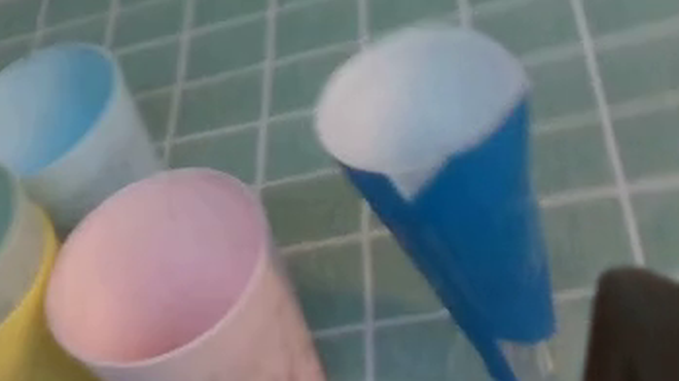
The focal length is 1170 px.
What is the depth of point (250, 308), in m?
0.335
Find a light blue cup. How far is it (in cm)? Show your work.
Location: (425, 117)
Opposite edges: (375, 43), (549, 279)
Apparent size = √((549 - 375)² + (279 - 43)²) = 293 px
Real size ≈ 8.4 cm
Depth = focal length × real size / apparent size = 1170 × 8.4 / 293 = 33.5 cm
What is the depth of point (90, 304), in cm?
37.9
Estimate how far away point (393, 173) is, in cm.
29.9
